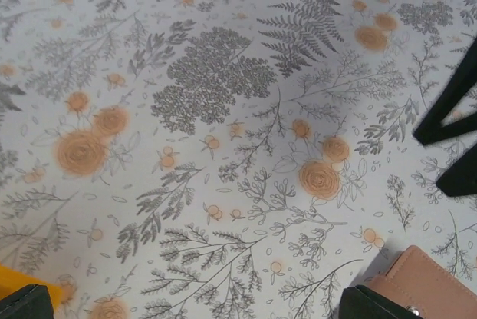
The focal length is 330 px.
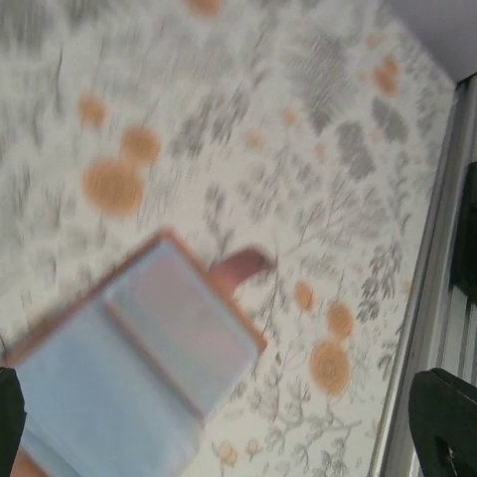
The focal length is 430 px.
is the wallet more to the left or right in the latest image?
left

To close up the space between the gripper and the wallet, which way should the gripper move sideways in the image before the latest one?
right

